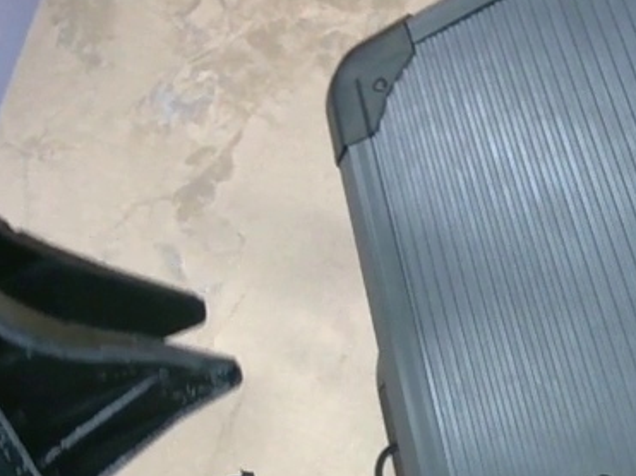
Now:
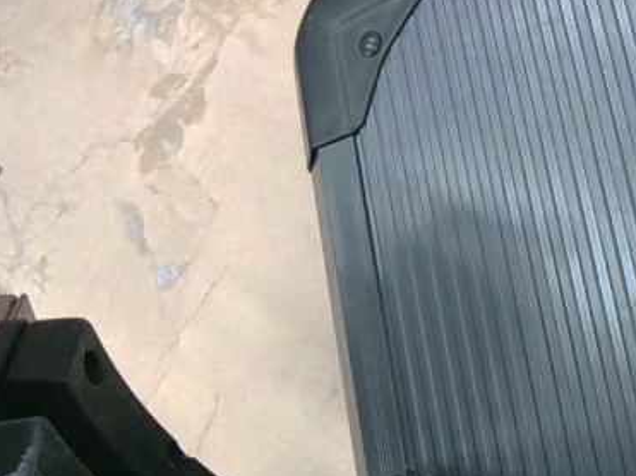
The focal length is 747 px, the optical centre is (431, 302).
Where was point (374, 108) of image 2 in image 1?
[383, 120]
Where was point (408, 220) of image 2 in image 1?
[408, 182]
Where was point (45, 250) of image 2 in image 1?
hidden
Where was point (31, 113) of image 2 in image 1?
[77, 185]
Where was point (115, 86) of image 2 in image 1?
[155, 159]
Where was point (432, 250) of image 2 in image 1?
[427, 203]
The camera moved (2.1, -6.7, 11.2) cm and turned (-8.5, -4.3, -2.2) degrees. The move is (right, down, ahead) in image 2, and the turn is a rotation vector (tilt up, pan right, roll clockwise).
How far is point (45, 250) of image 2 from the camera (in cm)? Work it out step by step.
Same point in image 1: hidden, so can't triangulate
Depth ≈ 43.4 cm
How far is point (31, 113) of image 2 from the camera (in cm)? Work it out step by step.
Same point in image 1: (77, 185)
Lens distortion: small
Corrected for the turn = (77, 185) rotated by (8.5, 4.3, 2.2) degrees = (139, 61)
Disparity in x = 139 - 31 = 108 px
Pixels from centre = 139 - 431 = -292 px
Depth = (focal length × move right - pixels from centre × move ahead) / disparity = (747 × 2.1 - (-292) × 11.2) / 108 = (1568.7 - (-3270.4)) / 108 = 4839.1 / 108 = 44.8 cm
